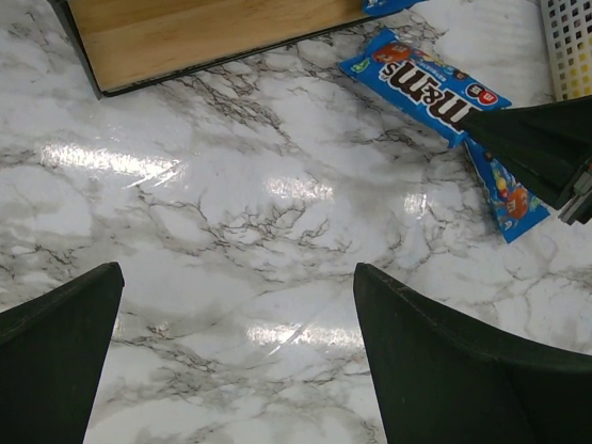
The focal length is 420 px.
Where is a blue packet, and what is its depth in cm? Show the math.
Pixel: (436, 93)
Edges: (405, 112), (441, 62)
Size in pixels = √((441 − 405)² + (112 − 62)²) = 62 px
Actual size ≈ 4.9 cm
Distance from the camera = focal length × actual size / size in pixels = 420 × 4.9 / 62 = 33.2 cm
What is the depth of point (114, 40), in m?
0.325
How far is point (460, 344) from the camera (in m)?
0.078
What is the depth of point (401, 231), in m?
0.402
